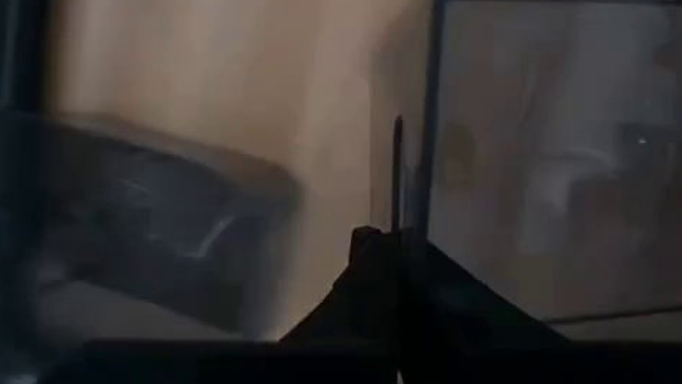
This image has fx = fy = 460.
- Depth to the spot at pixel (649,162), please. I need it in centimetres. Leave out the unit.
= 23.2
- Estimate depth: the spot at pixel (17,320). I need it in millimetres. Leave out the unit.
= 348
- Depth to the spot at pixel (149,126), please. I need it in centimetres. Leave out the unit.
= 30.4
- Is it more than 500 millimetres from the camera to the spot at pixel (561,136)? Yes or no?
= no
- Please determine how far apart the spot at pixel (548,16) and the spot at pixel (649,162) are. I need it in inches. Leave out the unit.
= 3.7
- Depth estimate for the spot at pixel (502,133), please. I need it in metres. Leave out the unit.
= 0.231
